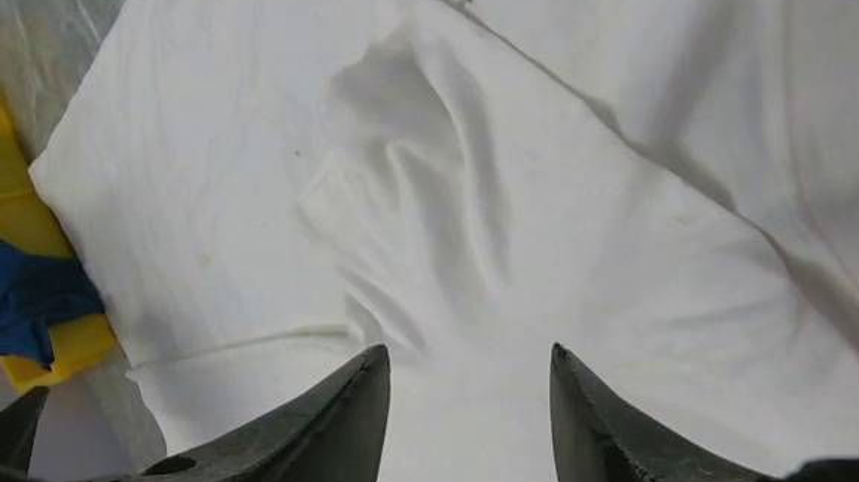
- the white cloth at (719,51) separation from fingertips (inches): 4.7
